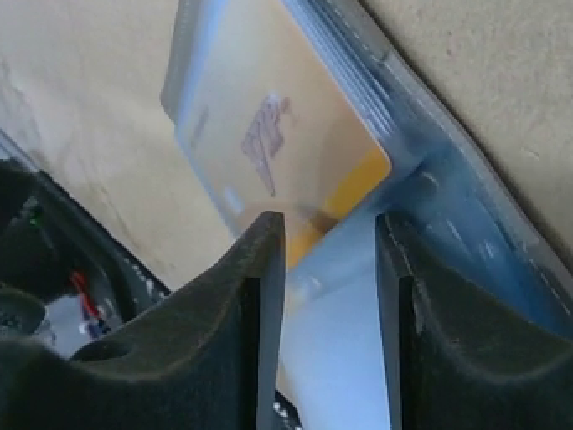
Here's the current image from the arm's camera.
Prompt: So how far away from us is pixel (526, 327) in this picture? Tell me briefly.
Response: The camera is 0.082 m from pixel (526, 327).

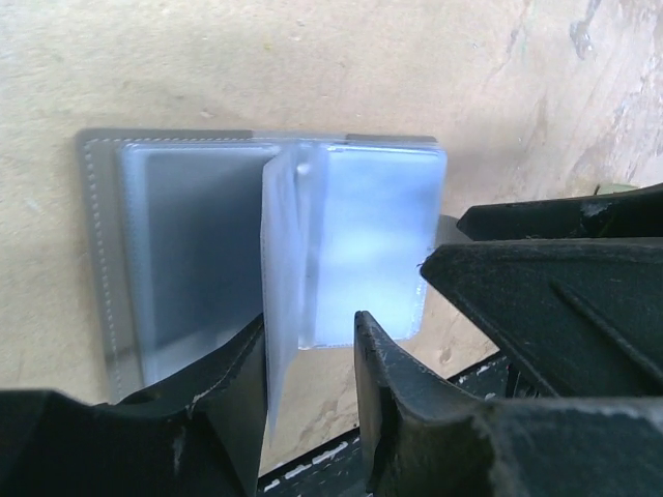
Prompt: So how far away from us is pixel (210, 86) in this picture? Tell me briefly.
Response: The camera is 0.139 m from pixel (210, 86).

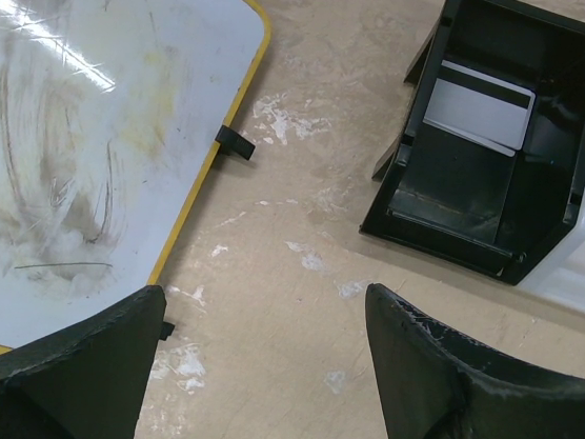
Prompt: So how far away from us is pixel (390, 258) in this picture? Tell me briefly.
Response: The camera is 0.327 m from pixel (390, 258).

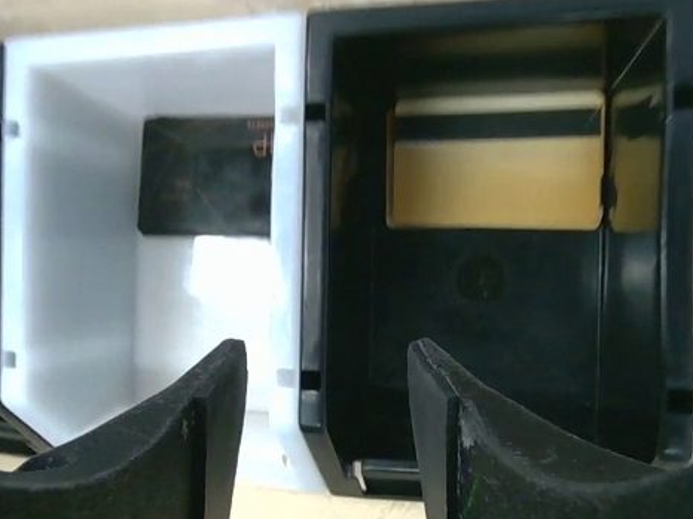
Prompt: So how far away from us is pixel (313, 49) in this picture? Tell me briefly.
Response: The camera is 0.201 m from pixel (313, 49).

